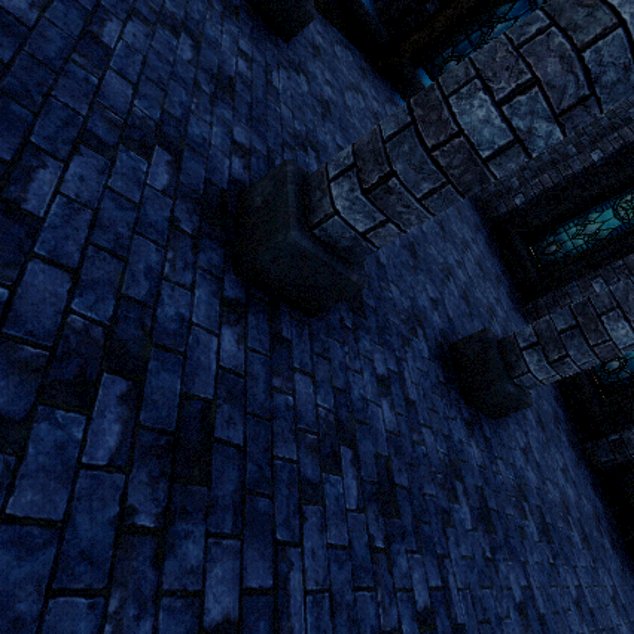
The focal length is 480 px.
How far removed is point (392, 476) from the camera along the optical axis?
330 centimetres

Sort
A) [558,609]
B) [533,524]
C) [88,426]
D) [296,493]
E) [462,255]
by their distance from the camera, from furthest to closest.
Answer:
[462,255], [533,524], [558,609], [296,493], [88,426]

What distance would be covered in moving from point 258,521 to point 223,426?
45cm

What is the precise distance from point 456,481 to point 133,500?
284cm

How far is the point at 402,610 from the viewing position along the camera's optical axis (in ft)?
9.24

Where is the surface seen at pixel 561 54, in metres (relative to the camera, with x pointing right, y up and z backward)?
(1.12, 1.20, -1.95)

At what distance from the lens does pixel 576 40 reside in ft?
6.28

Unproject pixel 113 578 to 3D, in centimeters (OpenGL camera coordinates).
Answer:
(-65, -84, -177)

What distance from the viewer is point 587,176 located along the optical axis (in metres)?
10.2

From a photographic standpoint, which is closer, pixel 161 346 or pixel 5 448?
pixel 5 448

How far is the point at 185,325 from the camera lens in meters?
2.46

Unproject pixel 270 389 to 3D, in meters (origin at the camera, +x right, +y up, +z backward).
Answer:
(-0.24, -0.38, -2.74)

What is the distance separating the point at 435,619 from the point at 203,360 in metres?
2.09

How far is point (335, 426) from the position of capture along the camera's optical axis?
306cm

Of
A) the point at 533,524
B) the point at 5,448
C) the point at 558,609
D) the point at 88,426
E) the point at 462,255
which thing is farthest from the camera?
the point at 462,255

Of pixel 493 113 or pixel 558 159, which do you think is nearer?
pixel 493 113

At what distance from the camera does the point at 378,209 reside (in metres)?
2.62

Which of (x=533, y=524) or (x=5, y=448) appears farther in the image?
(x=533, y=524)

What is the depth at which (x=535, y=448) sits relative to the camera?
6130 millimetres

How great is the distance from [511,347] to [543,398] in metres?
3.62

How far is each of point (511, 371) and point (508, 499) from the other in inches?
47.7

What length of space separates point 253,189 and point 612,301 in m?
3.49

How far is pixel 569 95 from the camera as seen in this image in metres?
2.07
